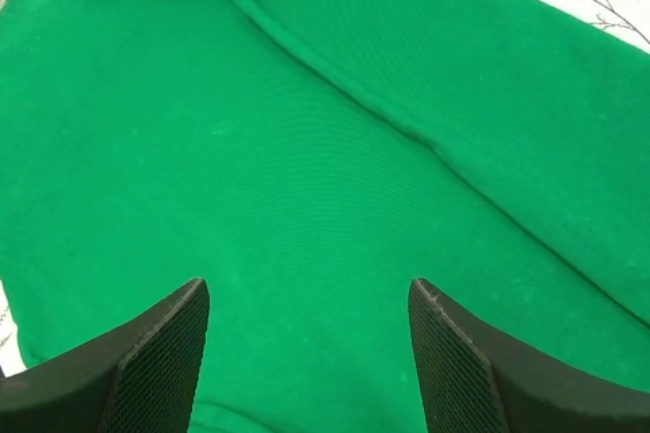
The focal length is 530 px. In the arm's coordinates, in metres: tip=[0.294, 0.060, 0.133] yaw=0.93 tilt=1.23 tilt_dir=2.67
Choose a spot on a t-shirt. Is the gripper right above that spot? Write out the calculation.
T-shirt: at (262, 96)
Spot straight below the gripper: (421, 334)
Gap right in the picture: about -0.092 m
Gap up in the picture: about 0.151 m
Picture right, in the arm's axes = (cos(yaw), sin(yaw)) = (cos(0.93), sin(0.93)) = (0.598, 0.802)
Picture up, in the arm's axes = (-sin(yaw), cos(yaw)) = (-0.802, 0.598)
Move = gap right * picture right + gap up * picture up = -0.092 * (0.598, 0.802) + 0.151 * (-0.802, 0.598) = (-0.176, 0.017) m
Target = tip + move = (0.294, 0.060) + (-0.176, 0.017) = (0.118, 0.077) m
Distance to move = sqrt((-0.176)^2 + 0.017^2) = 0.177 m
Lined up (within 0.02 m)? 0.177 >= 0.02, so no
